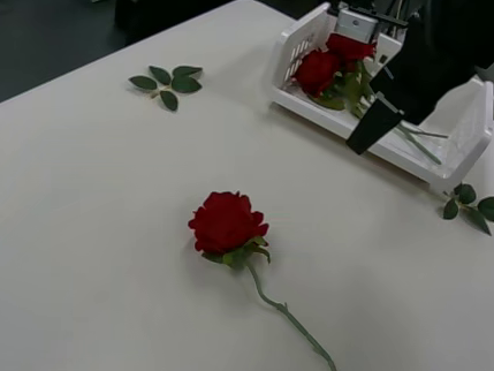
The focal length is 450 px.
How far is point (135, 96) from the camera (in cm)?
69.7
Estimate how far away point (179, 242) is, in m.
0.518
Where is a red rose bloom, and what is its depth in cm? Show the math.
Position in the image: (317, 70)
Edge pixels: (305, 91), (328, 52)
Size in pixels = √((328 − 305)² + (91 − 52)²) = 45 px
True size ≈ 8.0 cm
Depth = focal length × true size / size in pixels = 450 × 8.0 / 45 = 80.0 cm
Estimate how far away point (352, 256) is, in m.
0.583
